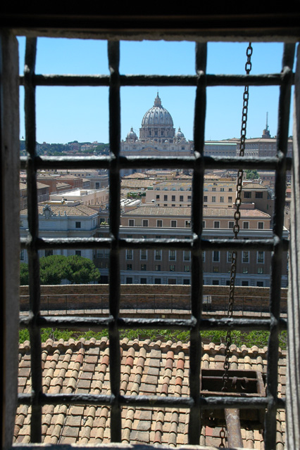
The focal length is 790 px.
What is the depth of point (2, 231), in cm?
195.3
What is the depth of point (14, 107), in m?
2.048
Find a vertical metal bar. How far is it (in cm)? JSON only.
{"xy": [32, 246], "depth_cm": 213.7}
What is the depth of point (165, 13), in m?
1.955
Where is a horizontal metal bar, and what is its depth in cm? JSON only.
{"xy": [158, 163], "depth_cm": 213.7}
